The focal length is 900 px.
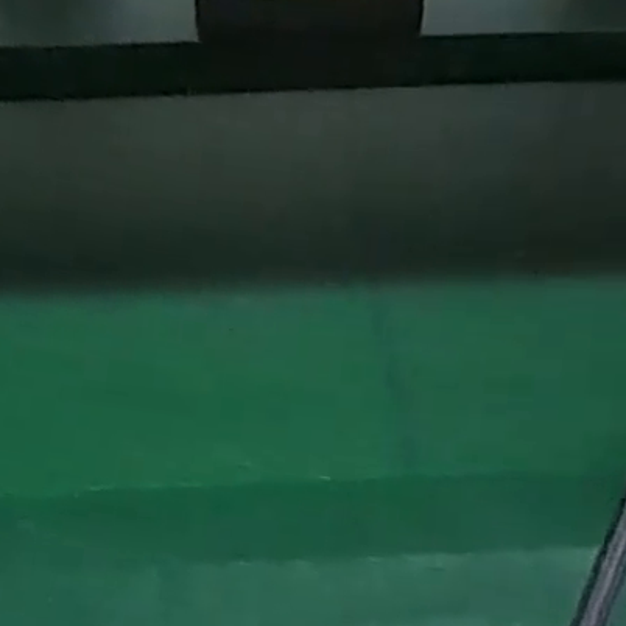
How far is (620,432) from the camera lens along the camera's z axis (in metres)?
0.410

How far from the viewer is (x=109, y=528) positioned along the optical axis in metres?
0.372

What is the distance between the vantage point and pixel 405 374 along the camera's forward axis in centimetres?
45.5

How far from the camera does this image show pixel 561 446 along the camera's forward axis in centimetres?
40.8

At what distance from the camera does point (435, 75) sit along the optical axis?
2.149ft

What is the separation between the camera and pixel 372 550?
372 mm

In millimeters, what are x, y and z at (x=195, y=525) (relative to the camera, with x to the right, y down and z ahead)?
(-50, 91, 376)

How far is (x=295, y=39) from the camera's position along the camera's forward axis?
64.8 centimetres

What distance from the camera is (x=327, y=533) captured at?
0.377m

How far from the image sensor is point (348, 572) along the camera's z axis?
367 millimetres

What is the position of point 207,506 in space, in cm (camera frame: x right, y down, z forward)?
(-4.5, 8.4, 38.2)
